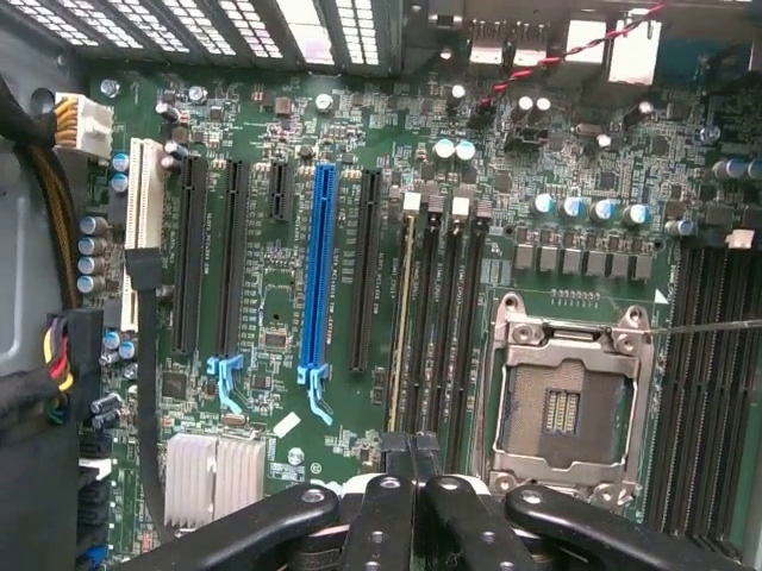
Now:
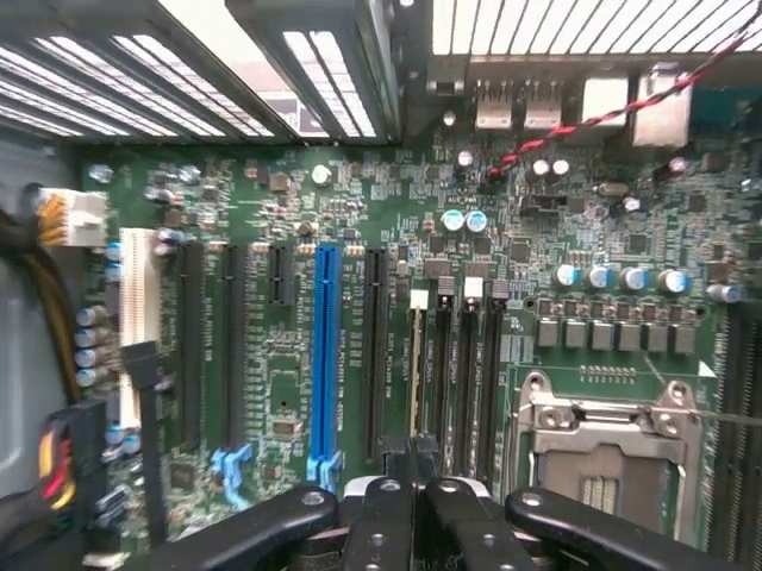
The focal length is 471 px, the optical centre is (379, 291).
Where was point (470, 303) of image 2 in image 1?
[457, 224]
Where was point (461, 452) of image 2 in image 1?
[440, 366]
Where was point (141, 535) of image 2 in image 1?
[131, 441]
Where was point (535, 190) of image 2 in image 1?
[519, 126]
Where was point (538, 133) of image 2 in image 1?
[525, 67]
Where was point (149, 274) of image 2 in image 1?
[154, 185]
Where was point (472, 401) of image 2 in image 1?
[452, 319]
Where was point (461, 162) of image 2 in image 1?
[455, 94]
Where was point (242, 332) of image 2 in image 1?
[242, 245]
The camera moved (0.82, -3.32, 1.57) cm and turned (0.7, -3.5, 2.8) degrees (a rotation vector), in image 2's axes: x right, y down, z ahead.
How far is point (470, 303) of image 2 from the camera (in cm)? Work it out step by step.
In image 1: (457, 224)
Lens distortion: small
With the camera's turn undone = (457, 224) rotated by (-0.7, 3.5, -2.8) degrees = (483, 225)
Parallax in y = 225 - 303 = -78 px
Pixels from centre = 225 - 291 = -66 px
Depth = (focal length * move down - pixels from centre * move ahead) / parallax = (471 * (-3.32) - (-66) * 1.57) / (-78) = (-1563.72 - (-103.62)) / (-78) = -1460.1 / (-78) = 18.7 cm
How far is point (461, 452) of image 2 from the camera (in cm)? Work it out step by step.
In image 1: (440, 366)
Lens distortion: small
With the camera's turn undone = (440, 366) rotated by (-0.7, 3.5, -2.8) degrees = (473, 369)
Parallax in y = 369 - 452 = -83 px
Pixels from centre = 369 - 291 = 78 px
Depth = (focal length * move down - pixels from centre * move ahead) / parallax = (471 * (-3.32) - 78 * 1.57) / (-83) = (-1563.72 - 122.46) / (-83) = -1686.18 / (-83) = 20.3 cm
